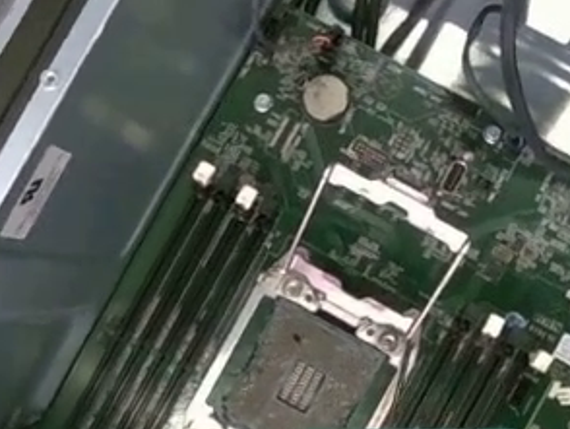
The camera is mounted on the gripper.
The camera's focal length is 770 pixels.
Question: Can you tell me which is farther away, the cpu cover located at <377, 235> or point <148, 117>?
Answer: The cpu cover located at <377, 235>.

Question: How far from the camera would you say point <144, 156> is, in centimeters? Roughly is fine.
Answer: Around 30 cm.

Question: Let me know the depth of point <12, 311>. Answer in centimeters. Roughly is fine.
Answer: Around 26 cm.

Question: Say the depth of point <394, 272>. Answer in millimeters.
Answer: Around 329 mm.

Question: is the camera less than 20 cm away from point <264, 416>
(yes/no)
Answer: No.

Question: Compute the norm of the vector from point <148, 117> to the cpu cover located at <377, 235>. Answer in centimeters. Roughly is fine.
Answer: Around 11 cm.

